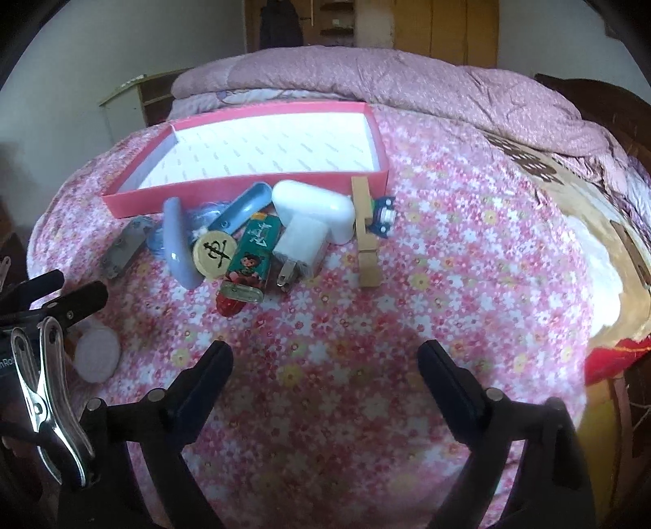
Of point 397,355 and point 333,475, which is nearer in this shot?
point 333,475

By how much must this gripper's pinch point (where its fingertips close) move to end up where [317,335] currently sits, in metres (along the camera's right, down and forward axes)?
(-0.005, -0.003, 0.006)

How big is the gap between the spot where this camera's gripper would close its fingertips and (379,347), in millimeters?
29

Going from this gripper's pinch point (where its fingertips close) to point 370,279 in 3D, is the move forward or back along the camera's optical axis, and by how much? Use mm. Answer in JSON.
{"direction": "forward", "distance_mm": 20}

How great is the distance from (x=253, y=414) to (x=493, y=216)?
221 millimetres

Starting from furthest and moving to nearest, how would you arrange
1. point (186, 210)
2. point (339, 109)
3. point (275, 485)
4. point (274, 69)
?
point (274, 69) > point (339, 109) > point (186, 210) > point (275, 485)

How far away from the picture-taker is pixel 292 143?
24.8cm

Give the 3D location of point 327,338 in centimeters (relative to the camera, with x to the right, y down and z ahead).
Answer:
(0.1, 3.5, 13.5)

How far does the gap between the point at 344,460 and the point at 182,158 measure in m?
0.336

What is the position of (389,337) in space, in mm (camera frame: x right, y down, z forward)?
(36, 35, 133)

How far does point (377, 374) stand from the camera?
0.123m

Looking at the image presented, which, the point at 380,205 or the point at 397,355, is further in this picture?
the point at 380,205

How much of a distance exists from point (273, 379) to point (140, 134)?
64.8 cm

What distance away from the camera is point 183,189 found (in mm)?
173

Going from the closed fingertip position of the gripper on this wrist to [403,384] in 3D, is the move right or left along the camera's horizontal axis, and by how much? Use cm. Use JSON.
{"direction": "right", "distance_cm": 4.0}

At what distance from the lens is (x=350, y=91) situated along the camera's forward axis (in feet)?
1.961

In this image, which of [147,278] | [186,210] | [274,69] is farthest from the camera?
[274,69]

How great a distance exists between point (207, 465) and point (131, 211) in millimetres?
237

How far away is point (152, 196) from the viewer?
178 mm

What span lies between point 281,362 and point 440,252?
0.127m

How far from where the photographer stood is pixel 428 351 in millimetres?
97

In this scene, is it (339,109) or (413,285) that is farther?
(339,109)

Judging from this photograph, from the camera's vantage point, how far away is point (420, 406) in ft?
0.361

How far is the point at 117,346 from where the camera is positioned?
0.416 ft

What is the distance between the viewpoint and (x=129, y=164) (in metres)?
0.203

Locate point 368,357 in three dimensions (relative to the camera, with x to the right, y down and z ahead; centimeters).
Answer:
(2.4, 4.5, 12.8)

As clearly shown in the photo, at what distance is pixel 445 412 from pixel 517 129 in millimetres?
764
